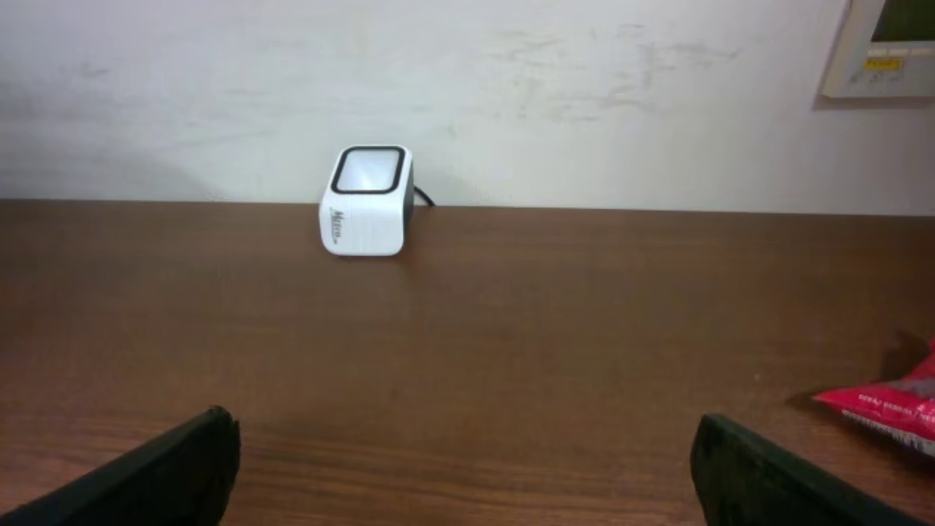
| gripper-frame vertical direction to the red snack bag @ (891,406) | down |
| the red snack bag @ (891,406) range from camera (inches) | 11 |
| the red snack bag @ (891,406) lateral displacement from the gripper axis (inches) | right 10 |
